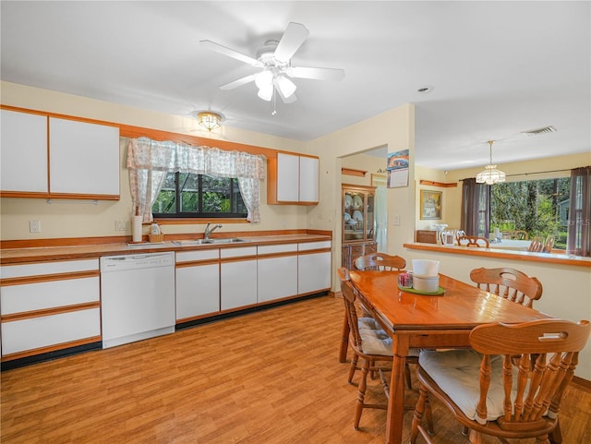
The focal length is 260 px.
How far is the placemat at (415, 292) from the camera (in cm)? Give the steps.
Endpoints: (399, 290), (445, 290)
True span ≈ 29.2 cm
Span in pixels = 445 − 399 = 46 px
Distance from the camera = focal length × true span / span in pixels = 260 × 29.2 / 46 = 165.0 cm
